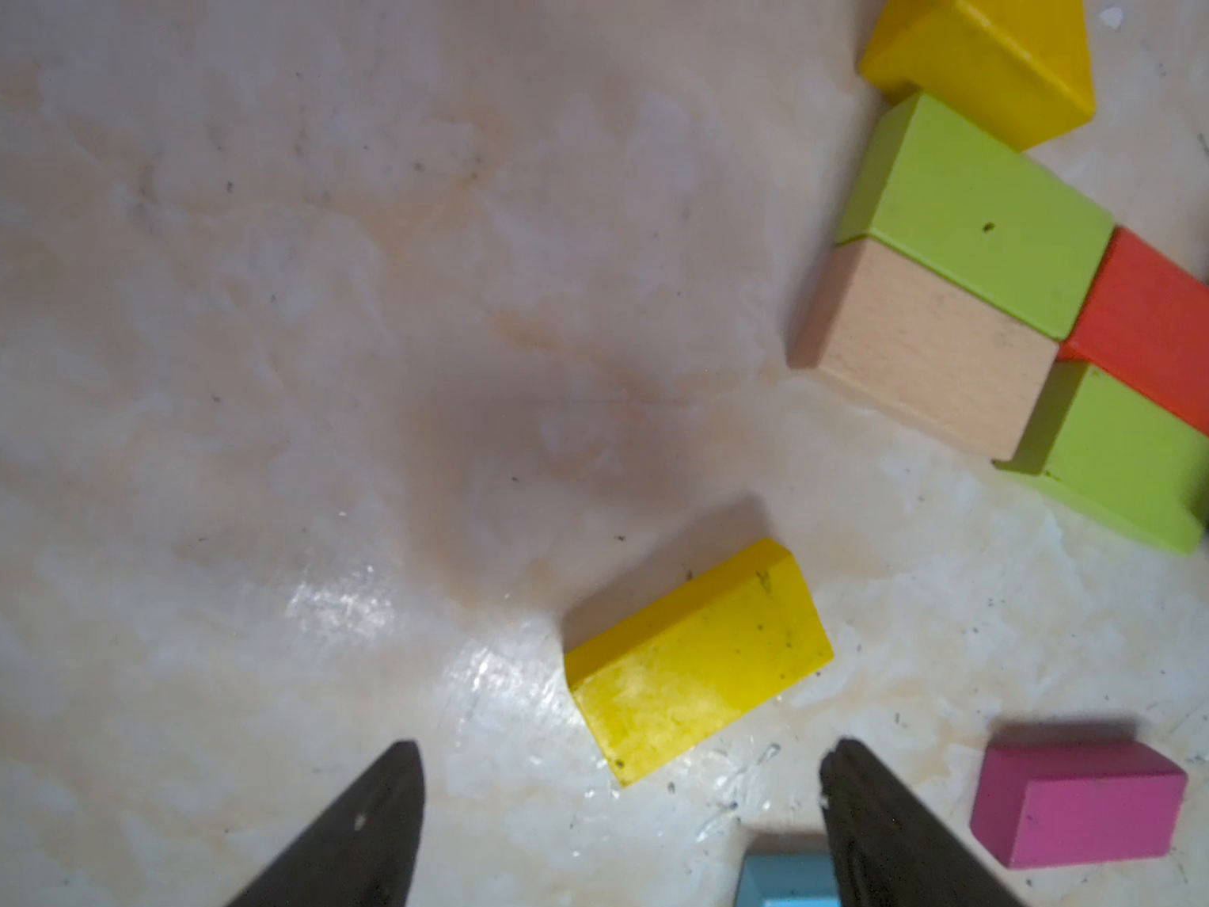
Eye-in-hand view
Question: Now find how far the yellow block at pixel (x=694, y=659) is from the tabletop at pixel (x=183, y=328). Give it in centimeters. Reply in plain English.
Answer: The actual distance between the tabletop at pixel (x=183, y=328) and the yellow block at pixel (x=694, y=659) is close to 12.8cm.

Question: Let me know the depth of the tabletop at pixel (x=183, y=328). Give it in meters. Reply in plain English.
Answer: The depth of the tabletop at pixel (x=183, y=328) is 0.109m.

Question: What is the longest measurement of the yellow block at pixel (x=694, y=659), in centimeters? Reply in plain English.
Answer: The estimated length of the yellow block at pixel (x=694, y=659) is 6.0cm.

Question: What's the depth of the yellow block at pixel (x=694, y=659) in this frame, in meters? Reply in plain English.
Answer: Relative to the camera, the yellow block at pixel (x=694, y=659) sits at a depth of 0.126m.

